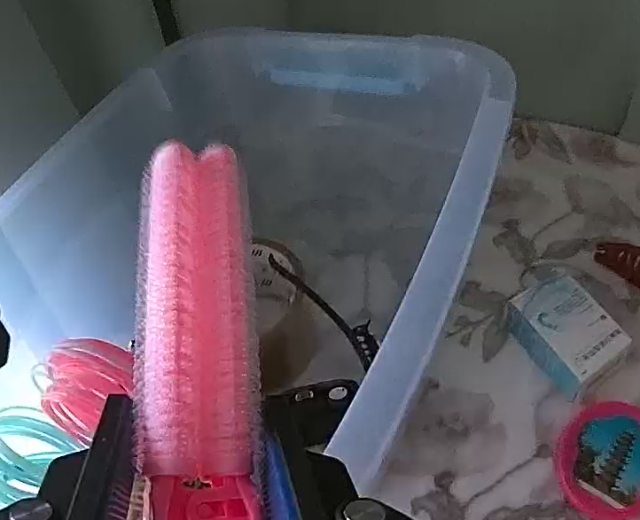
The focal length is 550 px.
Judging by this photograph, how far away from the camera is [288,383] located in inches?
13.03

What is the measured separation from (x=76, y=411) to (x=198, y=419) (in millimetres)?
170

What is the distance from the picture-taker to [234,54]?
0.31 meters

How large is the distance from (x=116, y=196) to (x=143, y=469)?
221mm

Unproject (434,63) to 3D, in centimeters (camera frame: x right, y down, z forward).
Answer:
(6.1, -9.7, 26.0)

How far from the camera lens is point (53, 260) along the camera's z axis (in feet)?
0.86

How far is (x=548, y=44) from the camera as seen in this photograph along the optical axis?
38.4 cm

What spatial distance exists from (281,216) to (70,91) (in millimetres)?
185

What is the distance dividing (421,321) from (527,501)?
0.561 ft

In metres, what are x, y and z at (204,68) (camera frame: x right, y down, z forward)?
(-0.067, -0.118, 0.316)

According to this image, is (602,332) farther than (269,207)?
No

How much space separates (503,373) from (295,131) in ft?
0.64

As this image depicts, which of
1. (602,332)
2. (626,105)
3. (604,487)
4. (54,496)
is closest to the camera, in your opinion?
(54,496)

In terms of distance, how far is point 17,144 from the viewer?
0.892 feet

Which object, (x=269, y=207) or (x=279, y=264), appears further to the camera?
(x=269, y=207)

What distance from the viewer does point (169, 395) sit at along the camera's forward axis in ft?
0.35

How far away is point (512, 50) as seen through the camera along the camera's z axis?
40.2 centimetres

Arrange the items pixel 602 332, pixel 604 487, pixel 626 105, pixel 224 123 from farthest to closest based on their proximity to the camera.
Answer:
pixel 626 105, pixel 224 123, pixel 602 332, pixel 604 487

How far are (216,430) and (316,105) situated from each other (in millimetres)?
246

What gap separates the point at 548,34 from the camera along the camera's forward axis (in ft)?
1.23

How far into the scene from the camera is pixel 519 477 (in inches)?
10.63

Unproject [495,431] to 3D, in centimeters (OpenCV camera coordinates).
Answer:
(10.4, 9.5, 29.1)

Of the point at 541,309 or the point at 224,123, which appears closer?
the point at 541,309
